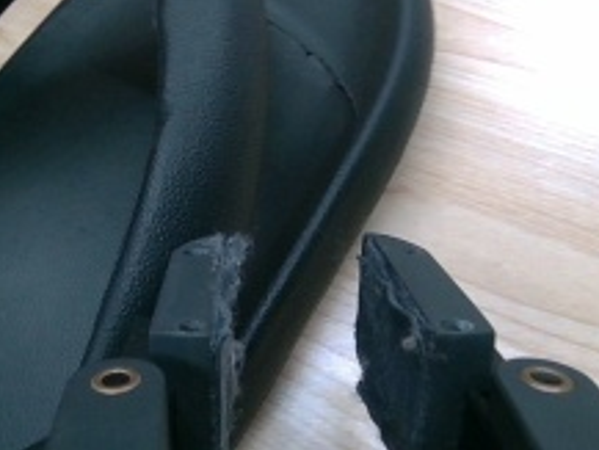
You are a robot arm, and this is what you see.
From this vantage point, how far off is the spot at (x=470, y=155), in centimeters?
around 17.1 cm
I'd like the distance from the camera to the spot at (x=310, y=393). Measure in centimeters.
around 13.9 cm
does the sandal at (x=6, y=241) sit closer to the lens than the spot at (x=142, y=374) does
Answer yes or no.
no
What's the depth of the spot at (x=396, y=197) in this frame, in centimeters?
around 16.5 cm
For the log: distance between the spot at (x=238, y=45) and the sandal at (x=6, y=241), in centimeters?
around 8.9 cm
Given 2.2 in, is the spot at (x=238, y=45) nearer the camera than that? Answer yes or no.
no
